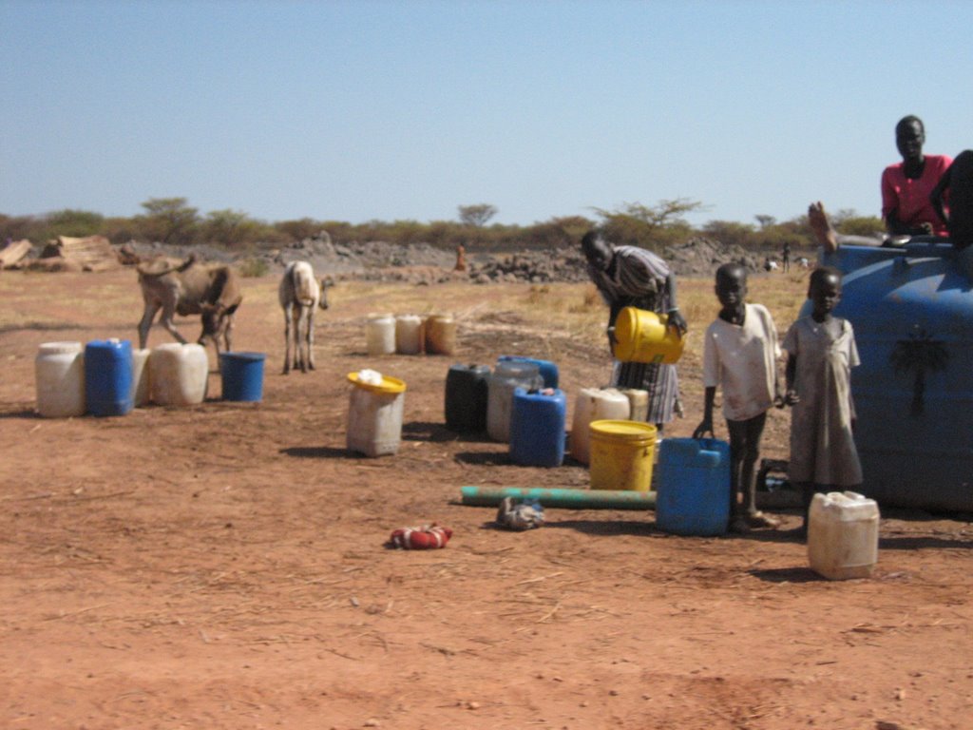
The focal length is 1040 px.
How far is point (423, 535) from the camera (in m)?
5.87
